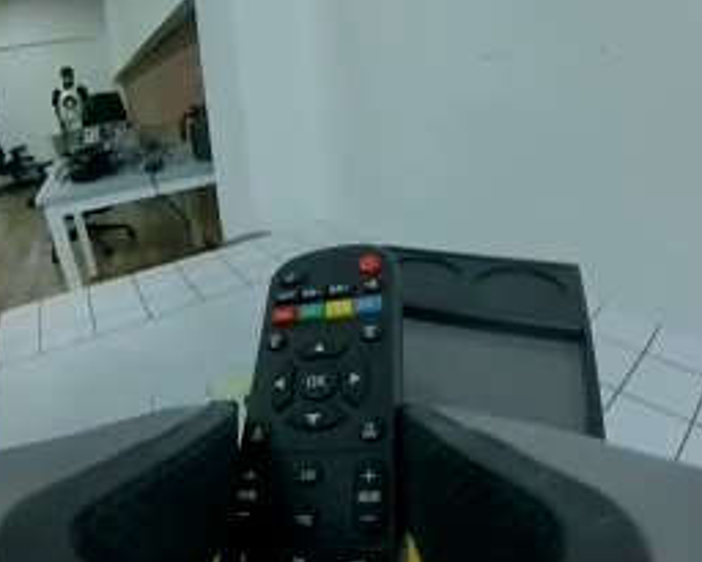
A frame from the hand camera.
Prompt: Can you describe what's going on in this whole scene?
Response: A gripper with two dark, textured fingers is holding a black remote control above a white tiled surface, with a dark tray-like object behind it. A pale wall fills the right side. In the background on the left, a person stands near a cluttered white desk and office chairs on a wood-look floor.

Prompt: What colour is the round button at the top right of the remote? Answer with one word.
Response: Red

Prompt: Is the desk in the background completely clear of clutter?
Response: No, it has cables and other dark items piled on it.

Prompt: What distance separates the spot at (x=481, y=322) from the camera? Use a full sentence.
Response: In camera coordinates, the spot at (x=481, y=322) has a depth of 330 mm.

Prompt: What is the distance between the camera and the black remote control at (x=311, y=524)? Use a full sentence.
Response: The range from the camera to the black remote control at (x=311, y=524) is 109 mm.

